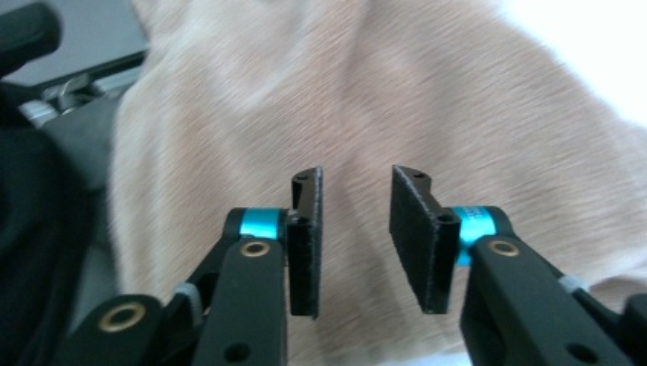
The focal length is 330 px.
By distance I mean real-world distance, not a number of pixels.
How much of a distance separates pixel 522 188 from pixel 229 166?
5.08 inches

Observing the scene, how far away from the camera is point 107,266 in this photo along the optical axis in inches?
10.10

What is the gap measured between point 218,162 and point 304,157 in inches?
1.79

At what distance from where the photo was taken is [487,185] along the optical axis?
0.13m

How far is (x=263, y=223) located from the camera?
0.08m

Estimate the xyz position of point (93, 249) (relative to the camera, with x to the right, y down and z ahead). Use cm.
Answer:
(-18.3, 5.3, 26.2)

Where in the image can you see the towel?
(397, 92)

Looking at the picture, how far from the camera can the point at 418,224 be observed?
0.280ft

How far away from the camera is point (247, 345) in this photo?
0.05 meters

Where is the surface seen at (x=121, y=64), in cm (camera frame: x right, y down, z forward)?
(-78.8, -46.1, 128.6)

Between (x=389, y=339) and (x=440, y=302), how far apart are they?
0.04m

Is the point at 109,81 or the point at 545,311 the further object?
the point at 109,81

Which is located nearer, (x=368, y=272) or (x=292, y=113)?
(x=368, y=272)

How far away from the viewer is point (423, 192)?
8.9cm

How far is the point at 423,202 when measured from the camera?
0.276 feet

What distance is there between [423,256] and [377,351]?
0.162ft

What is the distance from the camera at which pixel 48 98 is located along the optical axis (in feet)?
3.55

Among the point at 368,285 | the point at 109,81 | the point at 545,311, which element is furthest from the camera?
the point at 109,81
